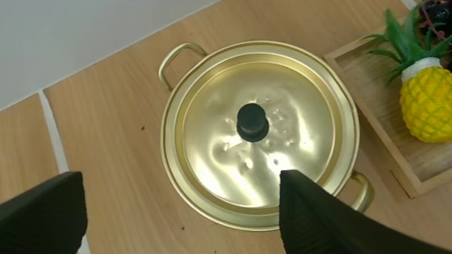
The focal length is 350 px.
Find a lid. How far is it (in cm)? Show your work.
Pixel: (291, 162)
Edge pixels: (171, 182), (342, 85)
Size in pixels = √((342 − 171)² + (182 − 85)²) = 197 px
True size ≈ 16.8 cm
Distance = focal length × true size / size in pixels = 350 × 16.8 / 197 = 29.8 cm
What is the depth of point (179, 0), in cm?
42.0
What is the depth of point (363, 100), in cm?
33.8
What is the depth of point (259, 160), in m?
0.281
